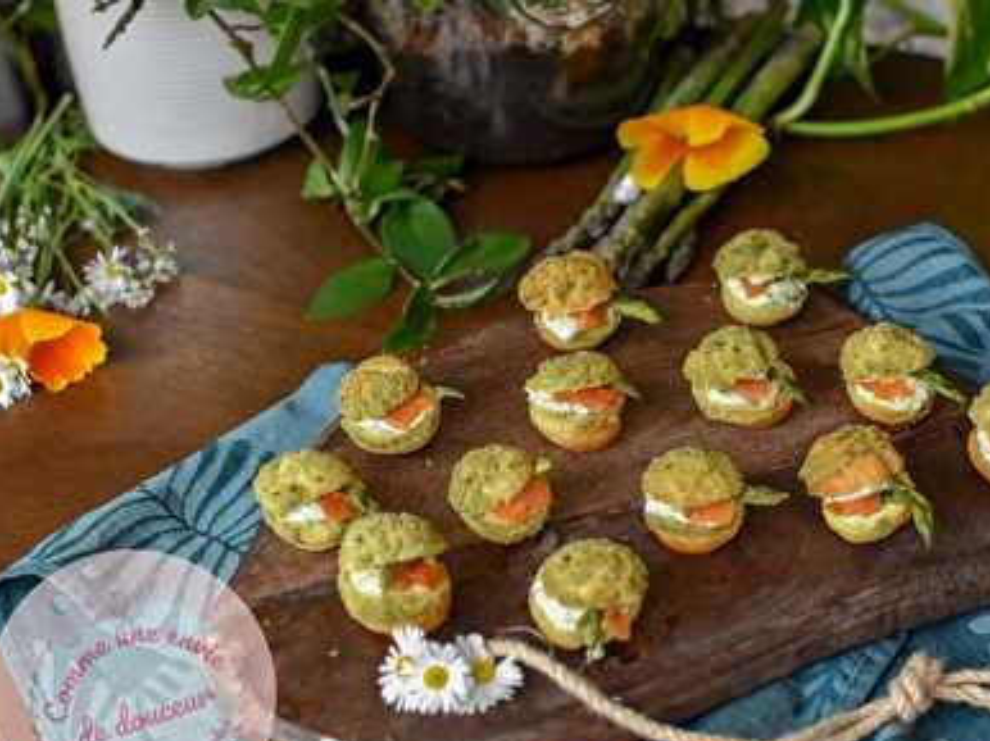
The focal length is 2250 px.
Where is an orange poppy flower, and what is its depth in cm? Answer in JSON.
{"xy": [693, 147], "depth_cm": 95.6}
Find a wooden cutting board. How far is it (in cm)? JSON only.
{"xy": [691, 598], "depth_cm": 76.4}
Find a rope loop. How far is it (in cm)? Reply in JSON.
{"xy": [811, 737], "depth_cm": 73.2}
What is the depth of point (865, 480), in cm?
77.0
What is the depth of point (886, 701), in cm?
74.5
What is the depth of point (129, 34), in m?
0.956
